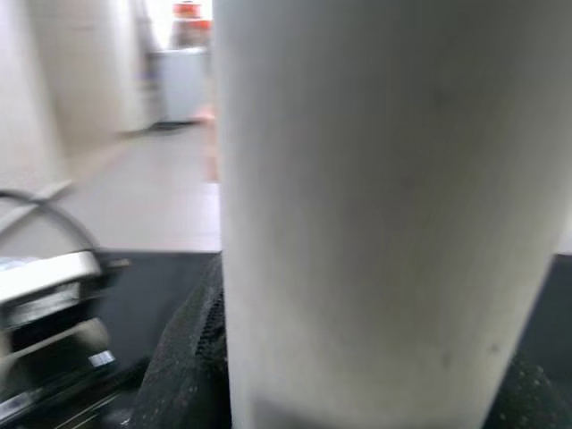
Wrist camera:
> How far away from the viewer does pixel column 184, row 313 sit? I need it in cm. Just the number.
7
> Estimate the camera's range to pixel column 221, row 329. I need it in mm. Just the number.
66
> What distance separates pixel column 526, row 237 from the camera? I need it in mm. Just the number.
52
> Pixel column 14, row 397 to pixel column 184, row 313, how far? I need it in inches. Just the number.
8
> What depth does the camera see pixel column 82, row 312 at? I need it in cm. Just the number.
20
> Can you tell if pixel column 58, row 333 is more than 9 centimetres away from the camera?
Yes.
